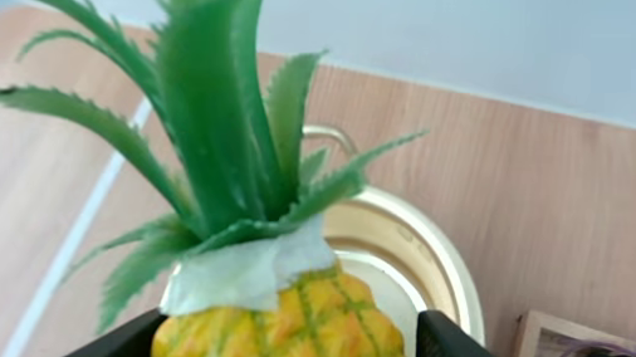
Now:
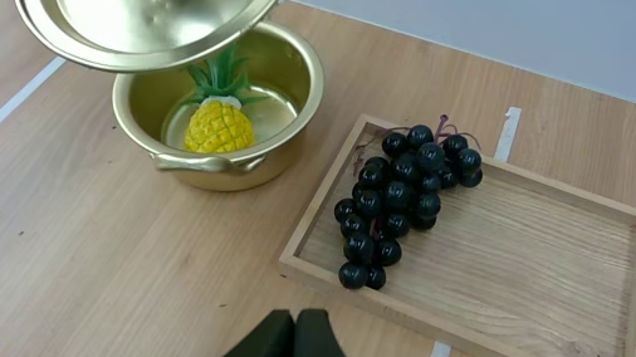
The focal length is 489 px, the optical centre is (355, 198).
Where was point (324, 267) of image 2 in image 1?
out of view
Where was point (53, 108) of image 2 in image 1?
[86, 317]
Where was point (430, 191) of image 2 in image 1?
out of view
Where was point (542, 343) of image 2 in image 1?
out of view
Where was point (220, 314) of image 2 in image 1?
out of view
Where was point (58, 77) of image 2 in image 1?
[83, 260]
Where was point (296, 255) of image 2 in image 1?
out of view
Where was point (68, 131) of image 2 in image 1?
hidden
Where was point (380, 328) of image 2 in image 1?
out of view
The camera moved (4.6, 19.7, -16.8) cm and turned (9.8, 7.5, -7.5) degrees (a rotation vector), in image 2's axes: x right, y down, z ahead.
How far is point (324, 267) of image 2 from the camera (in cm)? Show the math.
Match in image 1: out of view, so can't triangulate
Depth by eye ≈ 37.4 cm
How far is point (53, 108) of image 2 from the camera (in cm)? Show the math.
Match in image 1: (86, 317)
Lens distortion: small
Without the rotation = (86, 317) rotated by (-9.8, -7.5, 7.5) degrees = (-45, 379)
Parallax in y = 379 − 108 = 271 px
Pixels from centre = 379 − 198 = 181 px
Depth = (focal length × move down − pixels from centre × move ahead) / parallax = (489 × 19.7 − 181 × (-16.8)) / 271 = (9633.3 − (-3040.8)) / 271 = 12674.1 / 271 = 46.8 cm
